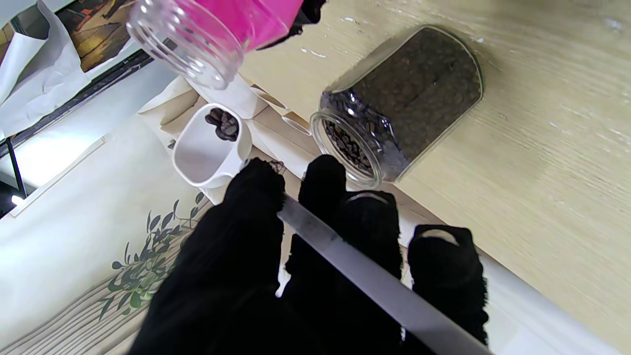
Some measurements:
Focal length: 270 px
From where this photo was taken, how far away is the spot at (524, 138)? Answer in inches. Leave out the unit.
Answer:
10.7
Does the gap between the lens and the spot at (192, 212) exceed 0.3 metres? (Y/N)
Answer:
Y
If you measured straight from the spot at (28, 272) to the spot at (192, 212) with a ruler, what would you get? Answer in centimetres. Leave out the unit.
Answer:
47.3
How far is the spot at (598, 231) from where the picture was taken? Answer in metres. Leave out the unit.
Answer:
0.274
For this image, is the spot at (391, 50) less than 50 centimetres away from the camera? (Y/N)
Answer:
Y
